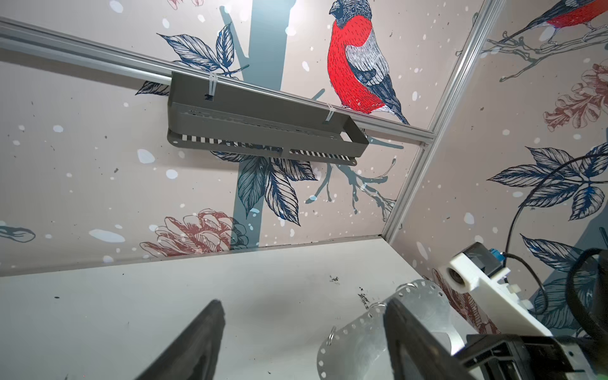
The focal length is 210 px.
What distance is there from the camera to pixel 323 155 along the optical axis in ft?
1.60

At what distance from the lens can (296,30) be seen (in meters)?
0.49

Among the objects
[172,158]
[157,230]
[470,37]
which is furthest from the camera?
[470,37]

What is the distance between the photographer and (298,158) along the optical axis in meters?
0.45

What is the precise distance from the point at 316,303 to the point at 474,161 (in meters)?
0.62

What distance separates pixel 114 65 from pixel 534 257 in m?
0.98

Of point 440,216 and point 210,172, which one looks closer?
point 210,172

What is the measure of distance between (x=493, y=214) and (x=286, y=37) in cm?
71.5

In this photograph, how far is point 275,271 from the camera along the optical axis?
59.6 cm

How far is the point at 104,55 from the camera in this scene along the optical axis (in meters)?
0.34

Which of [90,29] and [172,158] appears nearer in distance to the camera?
[90,29]

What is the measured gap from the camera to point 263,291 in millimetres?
533

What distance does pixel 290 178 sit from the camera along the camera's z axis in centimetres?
64.9

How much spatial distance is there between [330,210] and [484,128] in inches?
20.60

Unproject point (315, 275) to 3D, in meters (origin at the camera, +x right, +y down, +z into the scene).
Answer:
(0.037, 0.244, 0.620)

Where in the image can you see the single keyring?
(376,304)

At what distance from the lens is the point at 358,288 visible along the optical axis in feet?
2.02

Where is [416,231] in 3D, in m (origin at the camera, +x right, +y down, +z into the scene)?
(0.442, 0.166, 0.830)
